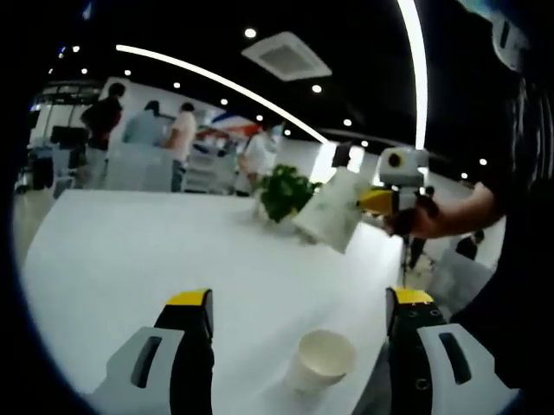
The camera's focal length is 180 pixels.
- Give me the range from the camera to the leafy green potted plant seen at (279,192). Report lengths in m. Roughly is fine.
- 0.79 m
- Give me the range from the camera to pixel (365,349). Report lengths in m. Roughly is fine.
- 0.28 m
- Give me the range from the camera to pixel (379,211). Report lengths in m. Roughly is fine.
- 0.20 m
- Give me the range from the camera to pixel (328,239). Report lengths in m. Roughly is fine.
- 0.19 m
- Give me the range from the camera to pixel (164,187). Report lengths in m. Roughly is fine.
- 0.92 m
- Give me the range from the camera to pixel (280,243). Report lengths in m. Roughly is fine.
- 0.75 m
